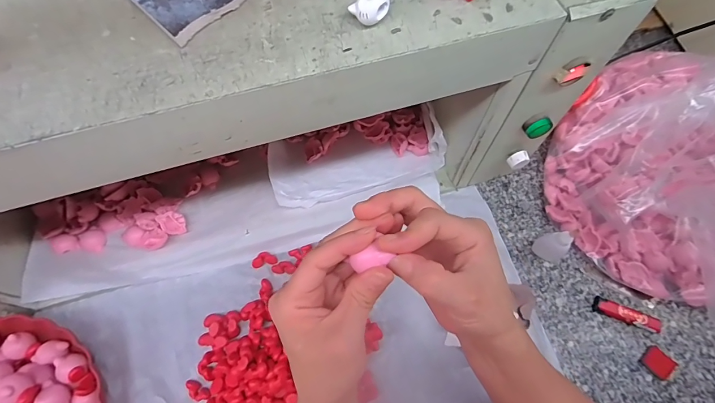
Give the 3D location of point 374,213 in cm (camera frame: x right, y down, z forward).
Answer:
(1.1, 0.7, 24.0)

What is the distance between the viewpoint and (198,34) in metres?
0.260

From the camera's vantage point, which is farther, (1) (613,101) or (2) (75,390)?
(1) (613,101)

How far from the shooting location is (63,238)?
47.0cm

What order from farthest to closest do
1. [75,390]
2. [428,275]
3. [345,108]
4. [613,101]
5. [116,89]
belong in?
[613,101]
[75,390]
[345,108]
[116,89]
[428,275]

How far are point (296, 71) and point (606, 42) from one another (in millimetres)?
270

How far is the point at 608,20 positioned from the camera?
0.297m

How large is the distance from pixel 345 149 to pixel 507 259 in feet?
0.886

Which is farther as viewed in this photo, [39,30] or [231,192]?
[231,192]

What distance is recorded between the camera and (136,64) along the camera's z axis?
0.820 ft

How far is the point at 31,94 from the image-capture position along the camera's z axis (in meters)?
0.238

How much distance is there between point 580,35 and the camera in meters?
0.302

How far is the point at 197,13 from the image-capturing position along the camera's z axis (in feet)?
0.848

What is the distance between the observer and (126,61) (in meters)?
0.250

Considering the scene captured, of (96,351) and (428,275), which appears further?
(96,351)

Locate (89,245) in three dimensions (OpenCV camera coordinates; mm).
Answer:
(-341, 56, 473)

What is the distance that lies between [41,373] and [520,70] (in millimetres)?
560

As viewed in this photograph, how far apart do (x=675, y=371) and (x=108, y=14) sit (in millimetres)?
666

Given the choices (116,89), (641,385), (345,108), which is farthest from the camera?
(641,385)

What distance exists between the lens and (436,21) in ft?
0.895

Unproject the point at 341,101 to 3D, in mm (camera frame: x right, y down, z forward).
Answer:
(-12, -76, 282)

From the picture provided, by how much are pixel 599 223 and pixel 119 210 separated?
63.2 cm

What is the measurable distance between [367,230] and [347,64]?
11.7 centimetres
